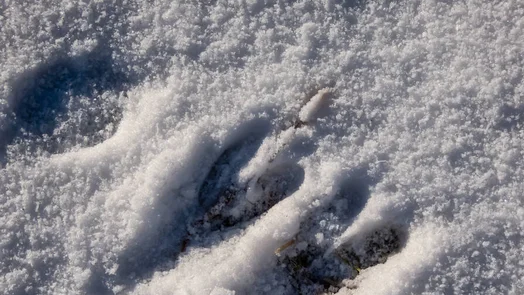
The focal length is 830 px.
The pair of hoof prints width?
To grasp the pair of hoof prints, the gripper must open about 3.5 inches.
